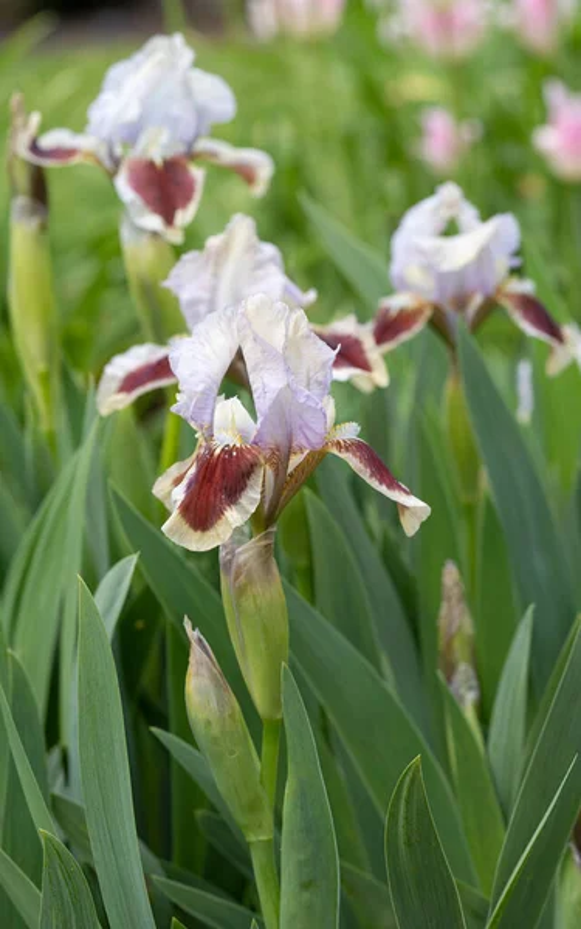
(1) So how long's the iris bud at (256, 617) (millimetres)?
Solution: 41 mm
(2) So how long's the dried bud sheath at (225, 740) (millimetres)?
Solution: 50 mm
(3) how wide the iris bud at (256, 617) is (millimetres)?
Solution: 13 mm
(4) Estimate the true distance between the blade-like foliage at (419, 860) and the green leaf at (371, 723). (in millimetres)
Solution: 62 mm
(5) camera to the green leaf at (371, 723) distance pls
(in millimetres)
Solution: 468 mm
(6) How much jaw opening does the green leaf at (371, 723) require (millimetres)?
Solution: 17 mm
